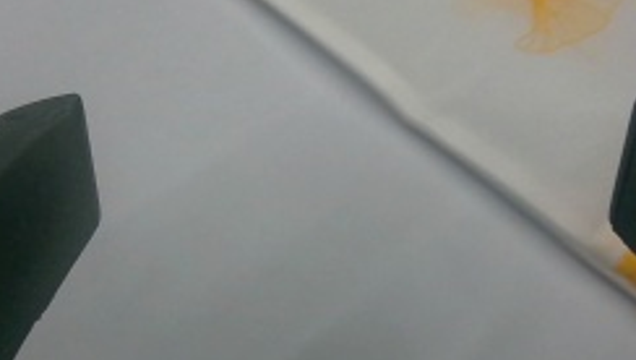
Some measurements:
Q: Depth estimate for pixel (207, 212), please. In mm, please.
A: Around 161 millimetres
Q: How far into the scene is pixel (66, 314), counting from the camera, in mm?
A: Around 141 millimetres
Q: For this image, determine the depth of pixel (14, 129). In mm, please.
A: Around 81 millimetres
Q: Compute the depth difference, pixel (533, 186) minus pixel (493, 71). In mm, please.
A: Around -29 millimetres
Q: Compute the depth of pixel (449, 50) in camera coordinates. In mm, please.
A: Around 200 millimetres
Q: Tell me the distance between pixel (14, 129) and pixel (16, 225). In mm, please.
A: Around 15 millimetres
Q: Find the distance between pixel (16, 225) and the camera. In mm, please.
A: Around 74 millimetres
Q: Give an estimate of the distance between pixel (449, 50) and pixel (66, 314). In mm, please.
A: Around 147 millimetres
